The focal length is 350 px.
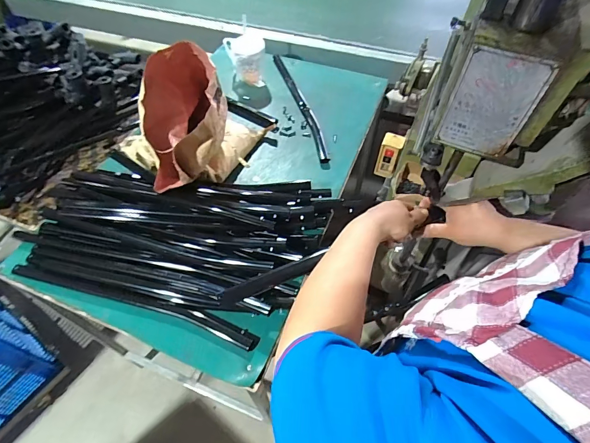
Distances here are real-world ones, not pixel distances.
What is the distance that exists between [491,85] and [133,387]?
1.623m

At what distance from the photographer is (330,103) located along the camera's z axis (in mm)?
1070

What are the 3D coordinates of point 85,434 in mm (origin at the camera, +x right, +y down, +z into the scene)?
(-784, 797, 1301)

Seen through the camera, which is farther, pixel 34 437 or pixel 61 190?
pixel 34 437

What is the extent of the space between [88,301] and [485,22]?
30.29 inches

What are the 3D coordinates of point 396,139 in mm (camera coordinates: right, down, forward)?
(251, -202, 864)

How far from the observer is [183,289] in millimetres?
677

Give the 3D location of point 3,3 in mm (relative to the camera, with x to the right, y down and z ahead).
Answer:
(-1239, -926, 1481)

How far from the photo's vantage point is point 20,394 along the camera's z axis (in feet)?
3.931

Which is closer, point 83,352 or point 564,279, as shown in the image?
point 564,279

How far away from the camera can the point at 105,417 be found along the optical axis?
135.8 centimetres

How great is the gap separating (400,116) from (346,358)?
1.951 m

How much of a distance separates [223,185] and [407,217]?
45.4 centimetres

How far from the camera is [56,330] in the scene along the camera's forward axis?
1.481m

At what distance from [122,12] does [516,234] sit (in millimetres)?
1581

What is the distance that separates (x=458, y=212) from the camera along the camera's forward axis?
50.9 centimetres

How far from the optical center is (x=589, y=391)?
0.148 metres

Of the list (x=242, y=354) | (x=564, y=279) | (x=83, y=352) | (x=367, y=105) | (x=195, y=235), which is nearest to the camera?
(x=564, y=279)

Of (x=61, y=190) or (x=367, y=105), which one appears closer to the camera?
(x=61, y=190)

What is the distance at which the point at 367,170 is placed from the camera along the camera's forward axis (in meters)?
1.888

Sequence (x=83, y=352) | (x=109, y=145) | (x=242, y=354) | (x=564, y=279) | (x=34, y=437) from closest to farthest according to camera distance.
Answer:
(x=564, y=279) → (x=242, y=354) → (x=109, y=145) → (x=34, y=437) → (x=83, y=352)

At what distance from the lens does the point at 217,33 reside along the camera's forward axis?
1.279m

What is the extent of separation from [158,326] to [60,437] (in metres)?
1.021
